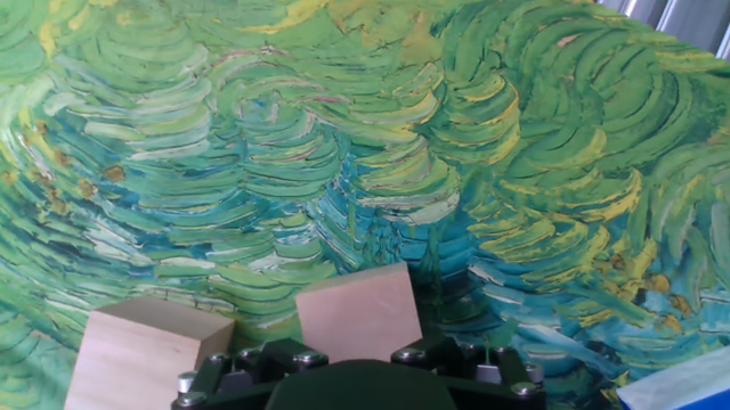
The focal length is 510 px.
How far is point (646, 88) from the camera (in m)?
0.311
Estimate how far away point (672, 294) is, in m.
0.304
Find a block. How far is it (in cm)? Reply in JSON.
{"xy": [358, 314], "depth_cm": 25.7}
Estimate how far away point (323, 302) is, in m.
0.258
